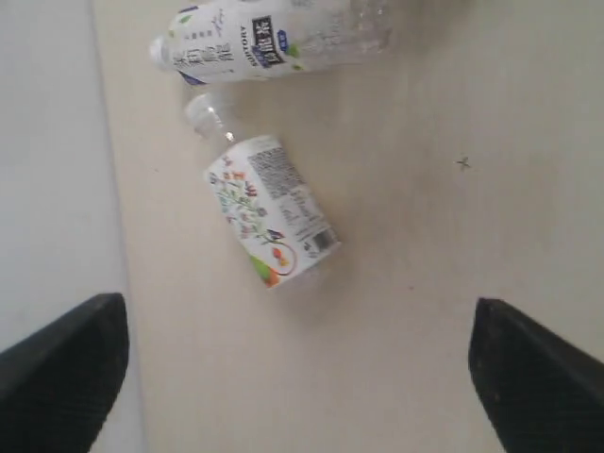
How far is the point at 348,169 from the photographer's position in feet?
1.236

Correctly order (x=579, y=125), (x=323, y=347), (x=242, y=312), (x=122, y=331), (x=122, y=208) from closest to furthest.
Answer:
(x=122, y=331) → (x=579, y=125) → (x=323, y=347) → (x=242, y=312) → (x=122, y=208)

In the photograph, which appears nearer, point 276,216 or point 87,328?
point 87,328

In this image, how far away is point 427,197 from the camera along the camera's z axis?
34.8 centimetres

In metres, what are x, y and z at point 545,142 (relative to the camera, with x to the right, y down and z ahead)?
(0.156, -0.040, 0.300)

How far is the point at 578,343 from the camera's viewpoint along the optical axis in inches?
12.55

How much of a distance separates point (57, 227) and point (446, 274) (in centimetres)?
38.5

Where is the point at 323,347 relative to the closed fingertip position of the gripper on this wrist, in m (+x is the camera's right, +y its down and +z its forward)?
(0.020, 0.101, 0.314)

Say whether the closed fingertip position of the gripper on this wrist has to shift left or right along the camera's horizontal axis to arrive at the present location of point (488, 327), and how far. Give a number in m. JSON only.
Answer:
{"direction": "right", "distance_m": 0.043}

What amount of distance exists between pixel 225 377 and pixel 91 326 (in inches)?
17.61

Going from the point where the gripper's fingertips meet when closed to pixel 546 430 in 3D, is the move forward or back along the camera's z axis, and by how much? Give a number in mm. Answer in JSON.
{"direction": "back", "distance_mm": 31}

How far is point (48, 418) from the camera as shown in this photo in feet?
0.280

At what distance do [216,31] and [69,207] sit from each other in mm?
269

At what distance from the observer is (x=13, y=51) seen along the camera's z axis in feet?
1.400

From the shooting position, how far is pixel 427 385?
386 mm

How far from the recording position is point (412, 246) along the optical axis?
0.364 m

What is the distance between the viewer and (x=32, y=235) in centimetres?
46.1

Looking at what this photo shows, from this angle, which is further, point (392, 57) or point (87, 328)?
point (392, 57)

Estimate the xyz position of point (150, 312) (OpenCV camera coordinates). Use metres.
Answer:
(-0.179, 0.129, 0.557)

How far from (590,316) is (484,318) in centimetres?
25.1

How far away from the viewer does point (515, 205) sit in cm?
31.8

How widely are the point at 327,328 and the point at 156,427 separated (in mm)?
329

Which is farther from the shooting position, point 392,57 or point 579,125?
point 392,57

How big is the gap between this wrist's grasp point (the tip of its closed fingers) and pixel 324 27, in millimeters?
227

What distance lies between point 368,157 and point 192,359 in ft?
1.074

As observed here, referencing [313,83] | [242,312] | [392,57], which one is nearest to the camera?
[392,57]

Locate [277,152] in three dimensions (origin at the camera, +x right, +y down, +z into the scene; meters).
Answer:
(-0.019, -0.044, 0.384)
